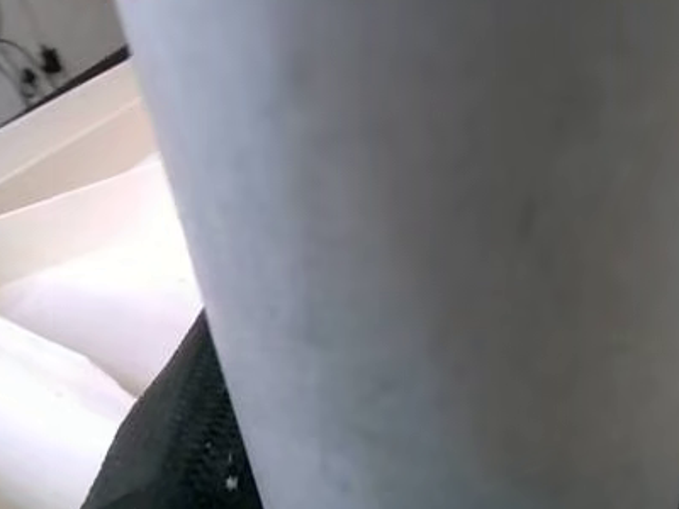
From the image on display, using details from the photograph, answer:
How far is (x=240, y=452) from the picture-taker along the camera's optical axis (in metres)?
0.07

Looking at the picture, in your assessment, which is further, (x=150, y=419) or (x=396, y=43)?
(x=150, y=419)

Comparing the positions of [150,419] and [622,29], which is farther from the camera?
[150,419]

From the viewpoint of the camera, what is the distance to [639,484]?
5.7 cm

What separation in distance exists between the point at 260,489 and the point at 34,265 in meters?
0.30

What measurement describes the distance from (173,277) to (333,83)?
0.931 feet

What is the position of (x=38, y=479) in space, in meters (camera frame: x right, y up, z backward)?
(-0.096, -0.071, -0.234)

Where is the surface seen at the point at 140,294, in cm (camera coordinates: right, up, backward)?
(-8.8, -1.7, -31.5)

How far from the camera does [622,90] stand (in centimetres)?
4.6

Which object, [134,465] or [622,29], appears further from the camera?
[134,465]

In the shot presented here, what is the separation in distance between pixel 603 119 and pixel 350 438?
0.03m

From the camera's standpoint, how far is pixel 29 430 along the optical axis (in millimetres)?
250

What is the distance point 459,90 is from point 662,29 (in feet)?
0.05

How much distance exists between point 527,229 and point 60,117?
38.1 centimetres

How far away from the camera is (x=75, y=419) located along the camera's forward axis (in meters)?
0.25

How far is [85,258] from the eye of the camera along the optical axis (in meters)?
0.34

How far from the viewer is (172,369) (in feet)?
0.24

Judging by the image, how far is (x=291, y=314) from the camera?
0.06m

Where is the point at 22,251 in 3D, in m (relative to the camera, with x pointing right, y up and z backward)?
(-0.149, 0.002, -0.336)

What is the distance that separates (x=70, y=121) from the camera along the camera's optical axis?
0.39 meters
